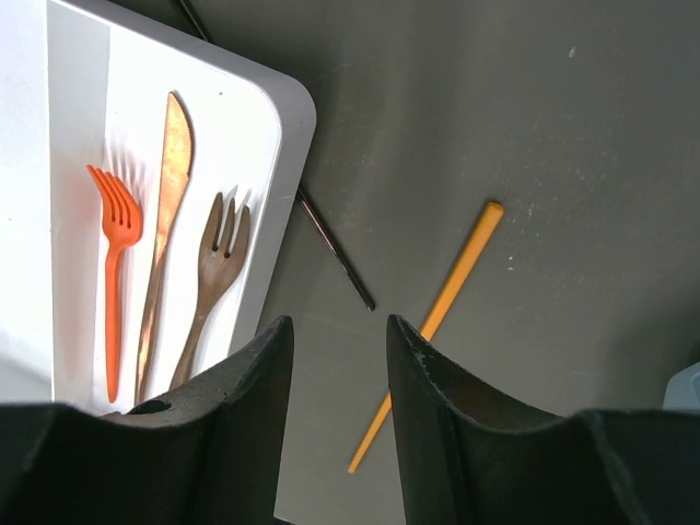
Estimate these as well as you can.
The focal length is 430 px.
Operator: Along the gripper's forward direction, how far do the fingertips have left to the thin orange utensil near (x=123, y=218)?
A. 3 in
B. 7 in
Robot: A
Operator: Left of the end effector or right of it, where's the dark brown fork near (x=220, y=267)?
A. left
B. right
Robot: A
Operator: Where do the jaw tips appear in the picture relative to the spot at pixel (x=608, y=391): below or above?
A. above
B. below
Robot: A
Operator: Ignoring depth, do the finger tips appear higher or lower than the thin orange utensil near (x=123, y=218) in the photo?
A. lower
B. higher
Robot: A
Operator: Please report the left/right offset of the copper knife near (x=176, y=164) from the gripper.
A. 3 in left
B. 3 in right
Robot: A
